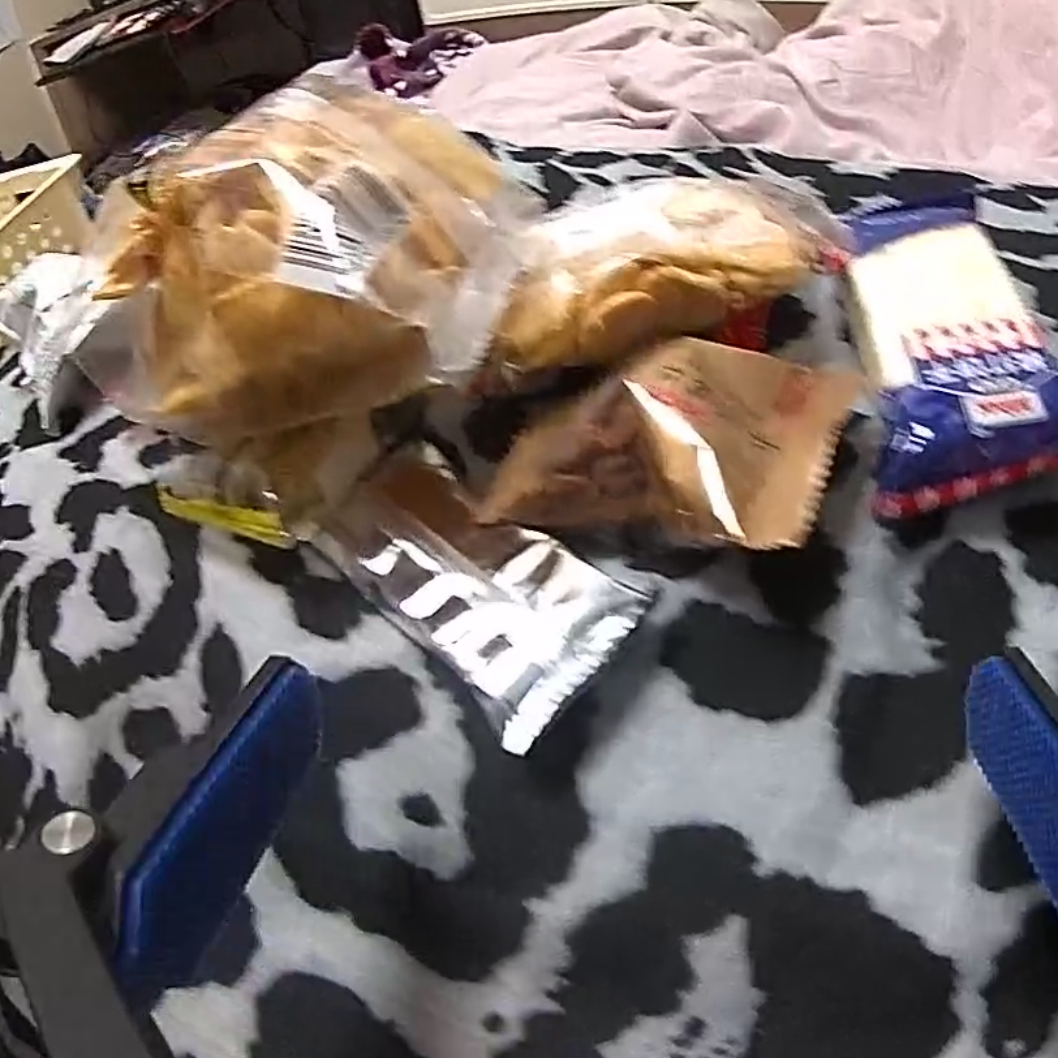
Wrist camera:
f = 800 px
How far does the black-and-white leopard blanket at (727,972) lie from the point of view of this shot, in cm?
10.9 centimetres

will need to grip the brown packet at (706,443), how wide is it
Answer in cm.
4.3 centimetres

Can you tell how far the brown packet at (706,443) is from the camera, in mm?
155 millimetres

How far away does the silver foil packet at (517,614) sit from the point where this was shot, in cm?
15.2 centimetres

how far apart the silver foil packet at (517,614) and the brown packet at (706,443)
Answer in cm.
5.0 centimetres

